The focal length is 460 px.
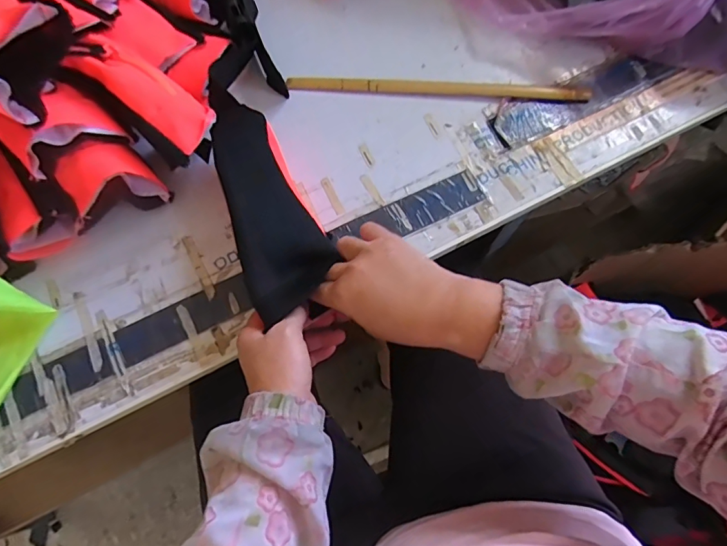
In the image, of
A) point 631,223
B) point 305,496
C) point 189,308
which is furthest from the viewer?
point 631,223

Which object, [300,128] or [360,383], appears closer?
[300,128]

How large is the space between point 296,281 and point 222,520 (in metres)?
0.191

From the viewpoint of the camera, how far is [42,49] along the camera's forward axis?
1.136 feet

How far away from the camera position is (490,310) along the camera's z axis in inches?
12.74

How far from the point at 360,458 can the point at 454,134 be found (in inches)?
14.54

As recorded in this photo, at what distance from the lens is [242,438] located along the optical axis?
30.9cm

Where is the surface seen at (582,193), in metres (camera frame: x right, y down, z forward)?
(0.363, -0.131, 0.758)

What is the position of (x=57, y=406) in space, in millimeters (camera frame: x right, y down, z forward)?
(-278, 122, 415)

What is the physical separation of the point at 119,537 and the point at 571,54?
1.269 metres

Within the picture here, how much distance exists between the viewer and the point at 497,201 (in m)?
0.477

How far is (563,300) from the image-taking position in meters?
0.311

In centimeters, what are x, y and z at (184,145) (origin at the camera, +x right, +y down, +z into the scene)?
(-16.3, -11.5, 41.4)

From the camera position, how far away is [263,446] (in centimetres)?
30.9

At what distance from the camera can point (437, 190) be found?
1.581 feet

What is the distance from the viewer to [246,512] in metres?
0.292

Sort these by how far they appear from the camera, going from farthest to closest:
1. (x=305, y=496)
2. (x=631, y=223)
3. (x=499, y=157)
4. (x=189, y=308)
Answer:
(x=631, y=223) → (x=499, y=157) → (x=189, y=308) → (x=305, y=496)

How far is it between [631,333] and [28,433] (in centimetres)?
50.0

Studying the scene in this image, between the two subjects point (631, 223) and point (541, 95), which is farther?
point (631, 223)

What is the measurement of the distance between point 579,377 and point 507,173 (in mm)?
260

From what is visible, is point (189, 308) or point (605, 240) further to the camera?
point (605, 240)

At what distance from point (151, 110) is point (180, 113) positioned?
24 mm

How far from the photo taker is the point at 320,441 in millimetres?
334
